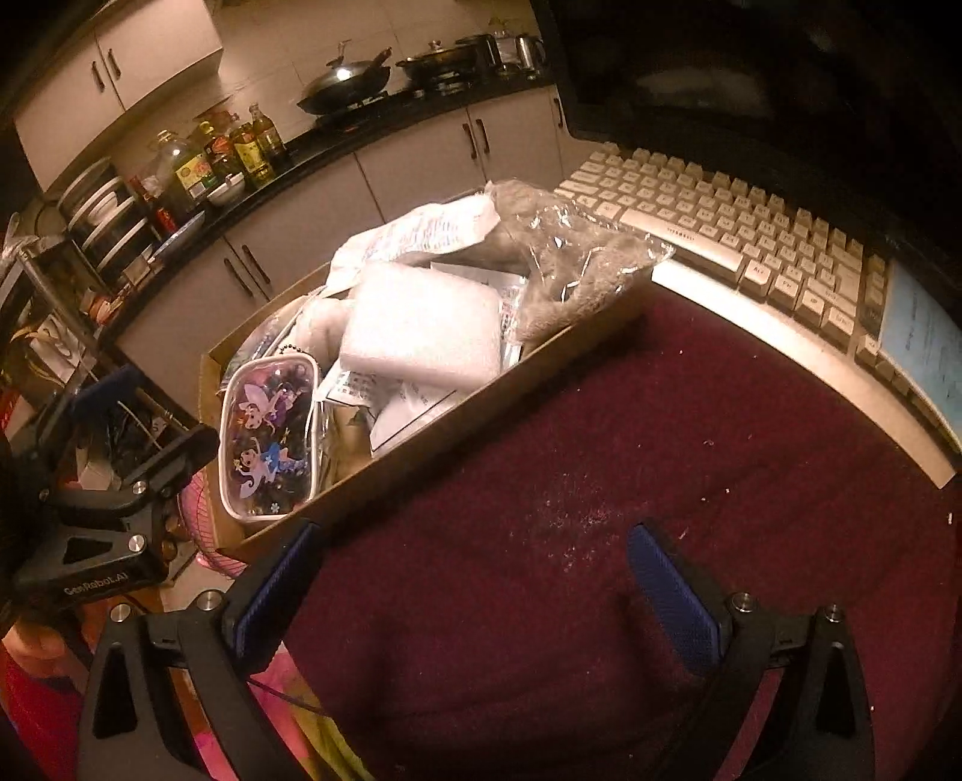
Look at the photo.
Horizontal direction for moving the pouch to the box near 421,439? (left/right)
right
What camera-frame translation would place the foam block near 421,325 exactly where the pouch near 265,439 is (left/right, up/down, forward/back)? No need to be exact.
90 mm left, 61 mm down, 6 mm back
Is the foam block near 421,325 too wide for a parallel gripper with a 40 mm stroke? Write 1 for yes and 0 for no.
1
